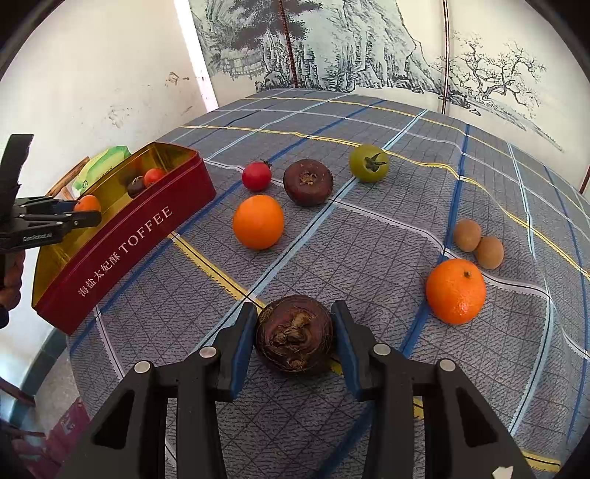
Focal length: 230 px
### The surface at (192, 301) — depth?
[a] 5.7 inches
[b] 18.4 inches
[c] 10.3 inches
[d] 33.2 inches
[a]

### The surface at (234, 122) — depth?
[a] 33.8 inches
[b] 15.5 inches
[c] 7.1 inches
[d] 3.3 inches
[b]

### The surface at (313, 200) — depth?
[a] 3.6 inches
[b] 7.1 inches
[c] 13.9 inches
[b]

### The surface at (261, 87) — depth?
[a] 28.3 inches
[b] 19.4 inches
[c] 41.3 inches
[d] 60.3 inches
[a]

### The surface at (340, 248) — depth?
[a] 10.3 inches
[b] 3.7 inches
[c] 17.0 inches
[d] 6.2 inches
[d]

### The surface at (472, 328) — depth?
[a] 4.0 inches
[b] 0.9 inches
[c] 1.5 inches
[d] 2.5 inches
[a]

